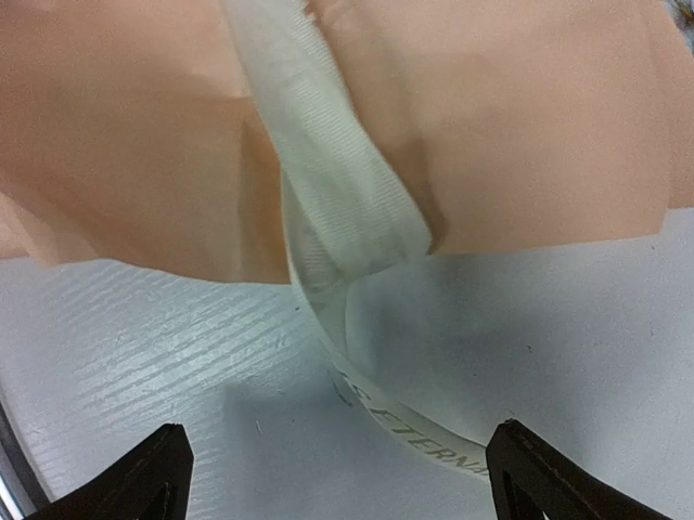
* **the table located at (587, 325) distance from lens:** 135 mm.
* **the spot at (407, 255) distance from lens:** 130 mm.
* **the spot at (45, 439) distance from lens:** 118 mm.
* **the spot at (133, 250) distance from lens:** 128 mm.
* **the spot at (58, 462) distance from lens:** 118 mm.
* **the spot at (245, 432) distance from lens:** 124 mm.
